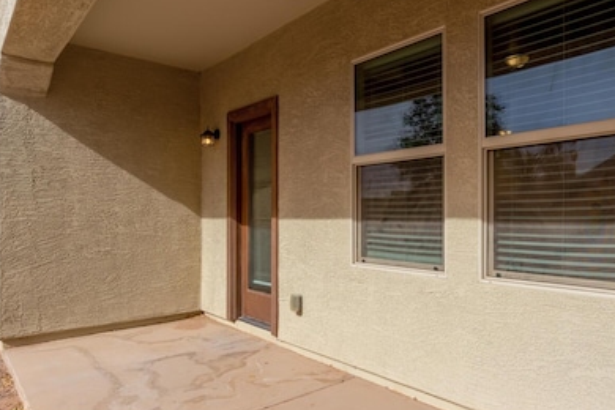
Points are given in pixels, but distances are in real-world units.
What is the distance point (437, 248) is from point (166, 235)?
3.71 meters

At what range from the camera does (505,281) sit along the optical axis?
2531mm

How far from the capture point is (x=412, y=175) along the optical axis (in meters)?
3.24

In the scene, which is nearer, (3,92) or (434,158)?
(434,158)

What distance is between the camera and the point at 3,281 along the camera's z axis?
4.93 m

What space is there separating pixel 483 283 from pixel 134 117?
176 inches

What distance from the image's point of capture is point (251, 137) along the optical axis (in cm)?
525

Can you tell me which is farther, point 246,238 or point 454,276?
point 246,238

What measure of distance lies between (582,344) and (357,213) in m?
1.93

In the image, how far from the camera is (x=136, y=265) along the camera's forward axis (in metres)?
5.58

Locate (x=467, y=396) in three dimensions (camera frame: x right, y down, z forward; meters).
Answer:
(0.99, 1.19, 2.71)

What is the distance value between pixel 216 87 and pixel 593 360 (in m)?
4.84

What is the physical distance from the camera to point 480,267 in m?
2.65

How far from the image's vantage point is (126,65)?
559cm

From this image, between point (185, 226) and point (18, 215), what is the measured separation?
5.27 ft

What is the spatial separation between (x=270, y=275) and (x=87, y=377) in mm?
1726

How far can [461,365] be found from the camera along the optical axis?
2.74 m

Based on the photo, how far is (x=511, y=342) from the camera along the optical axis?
96.5 inches

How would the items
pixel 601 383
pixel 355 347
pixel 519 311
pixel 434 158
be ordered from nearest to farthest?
pixel 601 383, pixel 519 311, pixel 434 158, pixel 355 347

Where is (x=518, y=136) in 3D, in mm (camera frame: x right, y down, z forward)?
(1204, -393, 2486)

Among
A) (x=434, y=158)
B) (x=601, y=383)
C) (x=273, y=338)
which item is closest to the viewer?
(x=601, y=383)

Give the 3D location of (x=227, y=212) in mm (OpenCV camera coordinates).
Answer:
(-859, 85, 5394)

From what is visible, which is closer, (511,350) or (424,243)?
(511,350)
